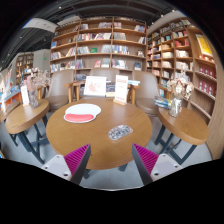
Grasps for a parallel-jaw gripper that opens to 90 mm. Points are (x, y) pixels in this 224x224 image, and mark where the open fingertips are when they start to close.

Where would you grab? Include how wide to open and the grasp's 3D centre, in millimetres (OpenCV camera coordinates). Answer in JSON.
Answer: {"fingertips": [[112, 127], [126, 137]], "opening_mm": 87, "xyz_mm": [31, 92, 376]}

